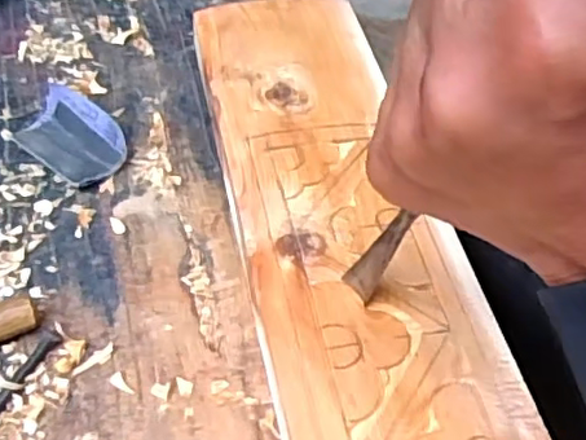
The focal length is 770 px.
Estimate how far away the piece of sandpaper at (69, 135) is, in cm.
42.3
